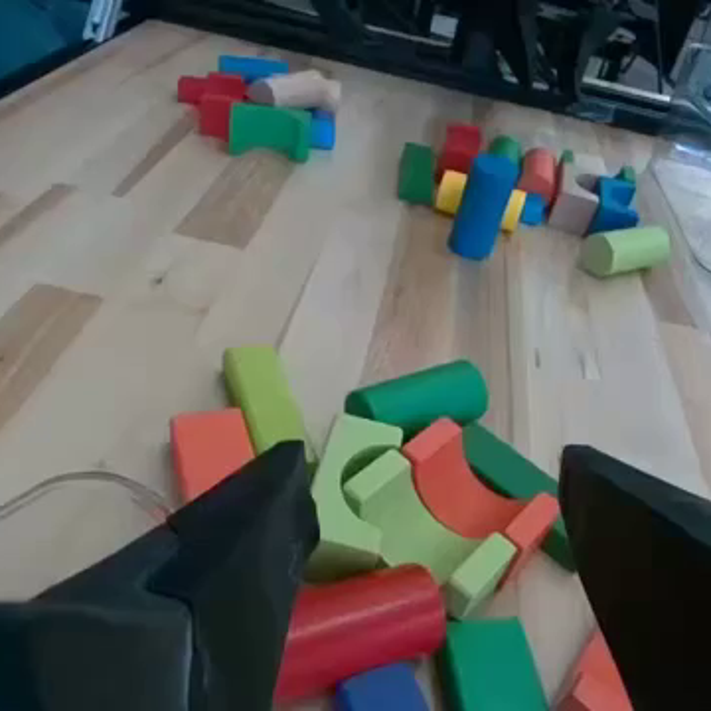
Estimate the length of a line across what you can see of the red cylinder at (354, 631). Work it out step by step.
Real span ≈ 2.7 cm
Endpoints: (342, 581), (363, 669)
Span in pixels = √((363 − 342)² + (669 − 581)²) = 90 px
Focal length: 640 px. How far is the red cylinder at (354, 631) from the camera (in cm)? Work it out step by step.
Distance from the camera = focal length × real span ÷ span in pixels = 640 × 2.7 ÷ 90 = 19.2 cm
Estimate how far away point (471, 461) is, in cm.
27.4
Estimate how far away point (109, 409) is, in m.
0.278
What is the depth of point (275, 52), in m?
0.687
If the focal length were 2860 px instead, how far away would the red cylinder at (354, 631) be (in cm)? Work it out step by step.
Distance from the camera = focal length × real span ÷ span in pixels = 2860 × 2.7 ÷ 90 = 85.8 cm
